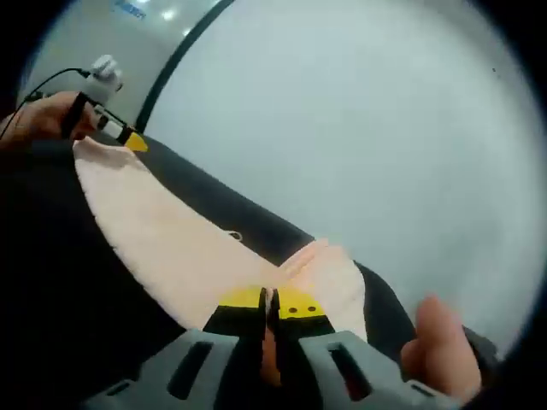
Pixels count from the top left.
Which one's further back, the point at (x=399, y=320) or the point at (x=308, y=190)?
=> point at (x=308, y=190)
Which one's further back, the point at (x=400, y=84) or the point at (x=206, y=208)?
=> point at (x=400, y=84)
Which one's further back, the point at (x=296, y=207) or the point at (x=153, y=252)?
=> point at (x=296, y=207)
